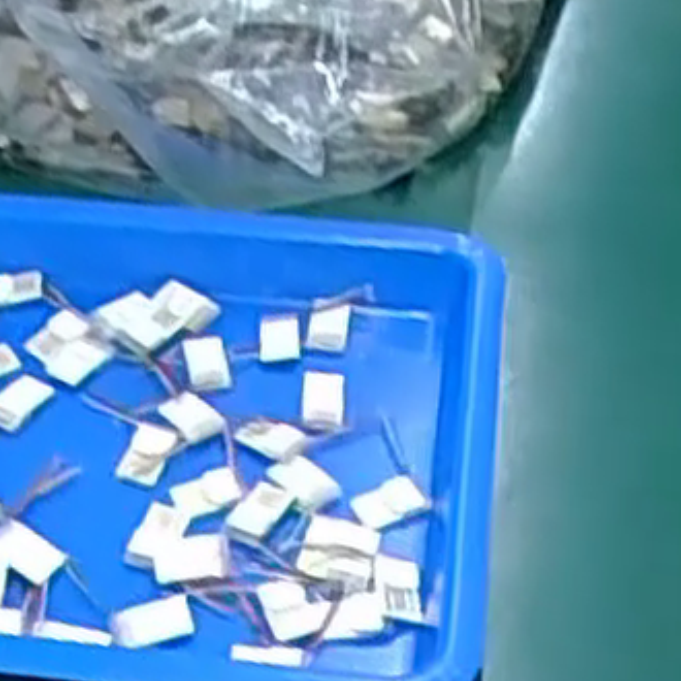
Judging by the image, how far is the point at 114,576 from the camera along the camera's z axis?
402 mm

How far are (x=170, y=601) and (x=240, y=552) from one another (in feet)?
0.08

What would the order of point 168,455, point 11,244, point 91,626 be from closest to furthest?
point 91,626 < point 168,455 < point 11,244

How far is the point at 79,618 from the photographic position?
15.47 inches

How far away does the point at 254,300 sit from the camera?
19.17 inches

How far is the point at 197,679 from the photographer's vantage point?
14.00 inches

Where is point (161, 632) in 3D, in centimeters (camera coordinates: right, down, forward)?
(-4.5, 7.4, 38.8)

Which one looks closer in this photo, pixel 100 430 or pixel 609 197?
pixel 100 430

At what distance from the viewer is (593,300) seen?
1.599ft

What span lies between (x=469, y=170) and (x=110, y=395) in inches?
6.55

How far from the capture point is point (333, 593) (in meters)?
0.40

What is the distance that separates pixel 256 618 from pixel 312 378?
8.4 centimetres

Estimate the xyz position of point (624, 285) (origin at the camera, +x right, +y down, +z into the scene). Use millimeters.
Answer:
(92, -18, 495)

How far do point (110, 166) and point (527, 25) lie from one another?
6.43 inches

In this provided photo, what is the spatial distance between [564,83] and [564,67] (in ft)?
0.04

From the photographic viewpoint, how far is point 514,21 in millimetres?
561

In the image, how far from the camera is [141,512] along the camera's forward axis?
0.42m

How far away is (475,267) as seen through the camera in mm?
459

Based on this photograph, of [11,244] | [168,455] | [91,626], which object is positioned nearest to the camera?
[91,626]

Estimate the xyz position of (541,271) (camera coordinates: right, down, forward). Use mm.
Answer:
(64, -22, 490)

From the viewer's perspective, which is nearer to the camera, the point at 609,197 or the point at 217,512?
the point at 217,512

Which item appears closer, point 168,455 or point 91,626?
point 91,626

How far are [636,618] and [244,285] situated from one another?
0.16 m
